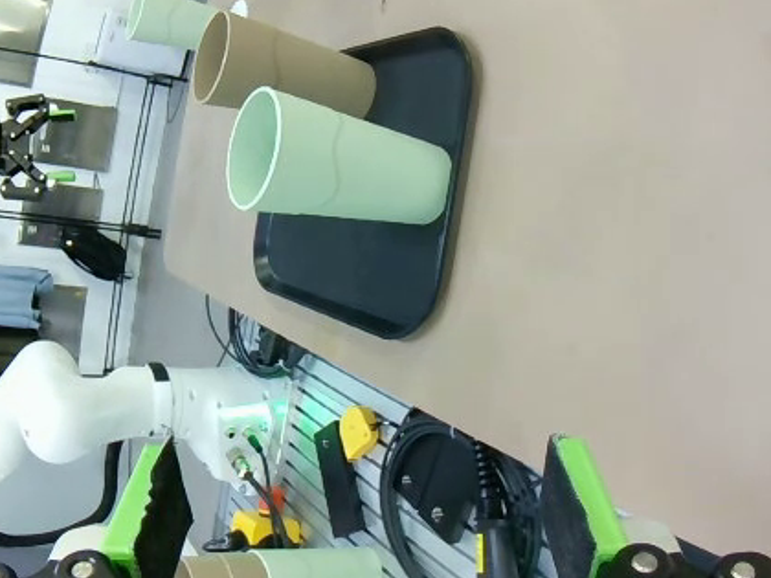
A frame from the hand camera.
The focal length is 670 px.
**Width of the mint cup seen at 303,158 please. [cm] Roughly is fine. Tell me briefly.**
The mint cup seen at 303,158: about 7 centimeters.

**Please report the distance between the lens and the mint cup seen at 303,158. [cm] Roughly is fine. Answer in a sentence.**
It's roughly 43 centimeters from the lens.

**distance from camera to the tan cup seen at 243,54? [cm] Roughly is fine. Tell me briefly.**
53 centimeters from the camera.

